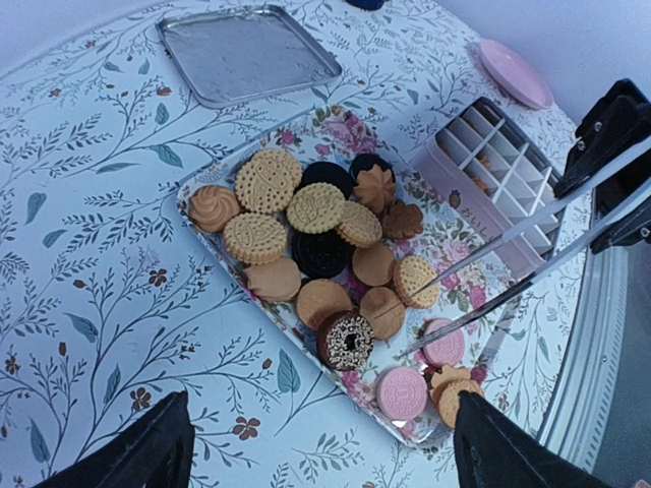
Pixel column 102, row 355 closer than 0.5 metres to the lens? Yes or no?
Yes.
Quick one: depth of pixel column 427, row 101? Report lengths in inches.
Around 17.5 inches.
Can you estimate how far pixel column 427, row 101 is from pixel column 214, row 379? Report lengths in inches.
Around 16.9 inches.
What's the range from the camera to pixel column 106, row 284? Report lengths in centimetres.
Around 22.1 centimetres.
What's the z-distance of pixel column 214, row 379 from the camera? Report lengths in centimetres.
Around 22.0 centimetres.
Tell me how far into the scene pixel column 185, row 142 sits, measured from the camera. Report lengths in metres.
Around 0.294 metres.
